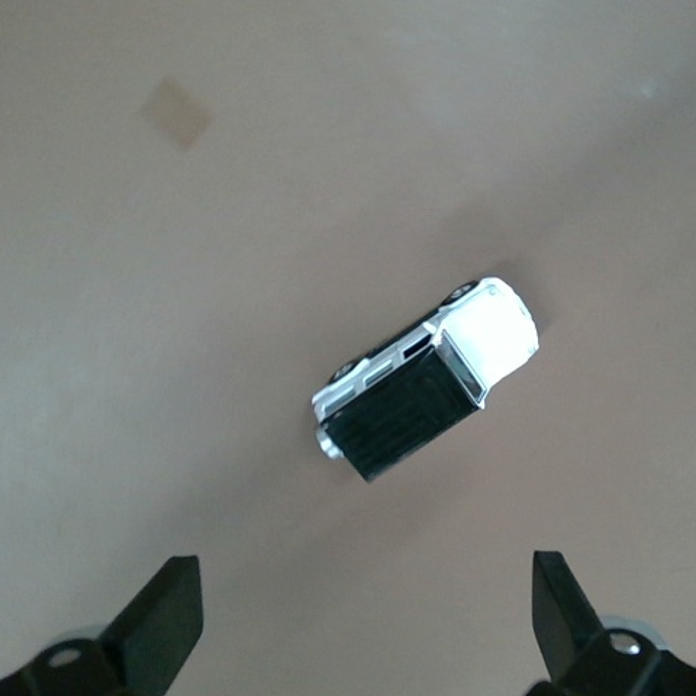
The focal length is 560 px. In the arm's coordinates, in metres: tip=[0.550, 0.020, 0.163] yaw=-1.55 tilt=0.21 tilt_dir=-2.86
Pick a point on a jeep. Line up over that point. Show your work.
Jeep: at (428, 380)
Going straight down, the gripper lands at: (369, 406)
Error right in the image: about 0.030 m
Error up in the image: about 0.011 m
Image right, in the arm's axes = (cos(yaw), sin(yaw)) = (cos(-1.55), sin(-1.55)) = (0.021, -1.000)
Image up, in the arm's axes = (-sin(yaw), cos(yaw)) = (1.000, 0.021)
Move = error right * image right + error up * image up = 0.030 * (0.021, -1.000) + 0.011 * (1.000, 0.021) = (0.012, -0.030) m
Target = tip + move = (0.550, 0.020) + (0.012, -0.030) = (0.562, -0.010) m
Distance to move = sqrt(0.012^2 + (-0.030)^2) = 0.032 m
Already lined up (within 0.02 m)? 0.032 >= 0.02, so no
